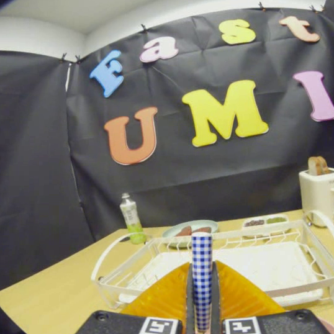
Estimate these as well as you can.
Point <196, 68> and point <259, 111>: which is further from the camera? Point <196, 68>.
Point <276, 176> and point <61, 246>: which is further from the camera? Point <61, 246>.
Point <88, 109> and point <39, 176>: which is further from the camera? Point <88, 109>.
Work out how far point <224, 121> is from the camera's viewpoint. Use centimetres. ~85.6 cm.
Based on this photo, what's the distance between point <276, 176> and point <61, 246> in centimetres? ~115.4 cm.
